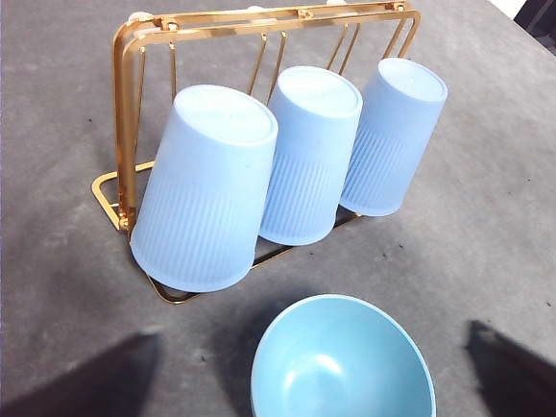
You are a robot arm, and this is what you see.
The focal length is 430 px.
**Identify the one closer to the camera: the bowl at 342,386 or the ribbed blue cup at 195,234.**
The ribbed blue cup.

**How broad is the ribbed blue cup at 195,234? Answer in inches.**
Approximately 2.6 in.

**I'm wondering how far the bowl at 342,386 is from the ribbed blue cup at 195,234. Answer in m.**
Approximately 0.152 m.

